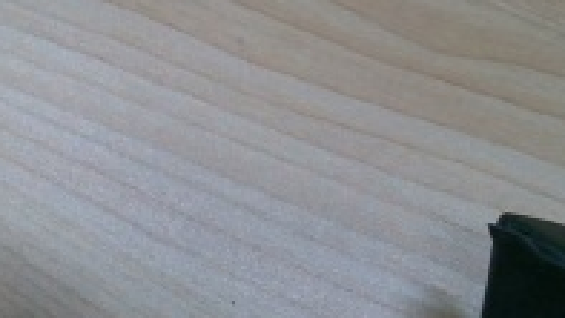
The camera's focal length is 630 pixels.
(1) Depth reading at pixel (182, 159) (metres)? No need to be exact. Digits only.
Solution: 0.12
(2) Let me check the distance from pixel (18, 116) to pixel (107, 156). (Unit: metres) No need to be exact. Digits only.
Solution: 0.02
(3) the depth at pixel (93, 230) (metres)? No need to be exact. Digits only.
Solution: 0.11
(4) what depth is pixel (107, 156) at
(Unit: metres) No need to be exact. Digits only.
Solution: 0.11
